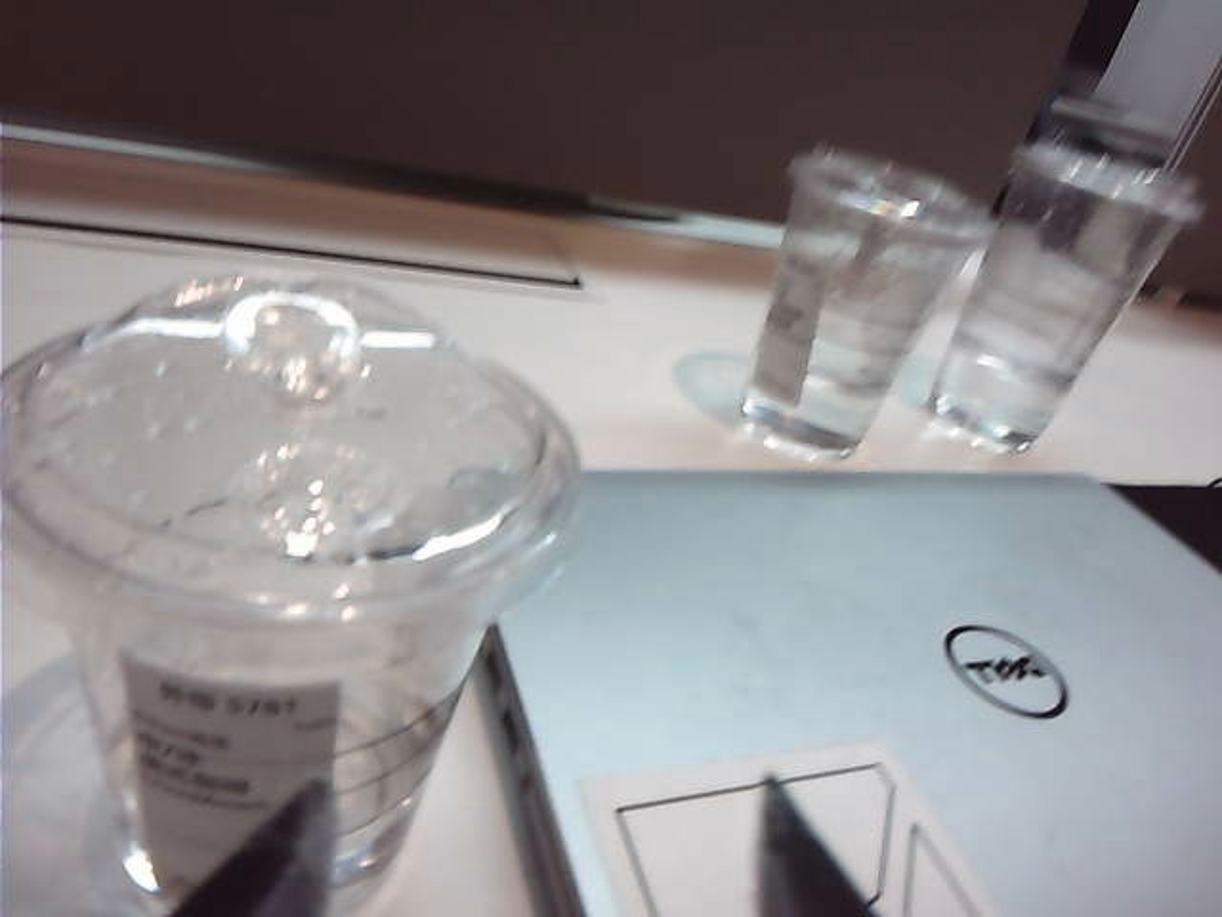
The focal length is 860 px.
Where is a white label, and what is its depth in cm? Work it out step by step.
Pixel: (226, 749)
Opposite edges: (136, 770), (331, 770)
Apparent span = 331 - 136 = 195 px
Real span ~ 3.1 cm
Depth = focal length * real span / apparent span = 860 * 3.1 / 195 = 13.7 cm
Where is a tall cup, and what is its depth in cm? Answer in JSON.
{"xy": [277, 501], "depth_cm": 12.9}
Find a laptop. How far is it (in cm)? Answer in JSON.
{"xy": [969, 667], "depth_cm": 28.9}
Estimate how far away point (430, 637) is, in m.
0.13
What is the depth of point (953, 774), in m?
0.25
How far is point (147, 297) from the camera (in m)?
0.41
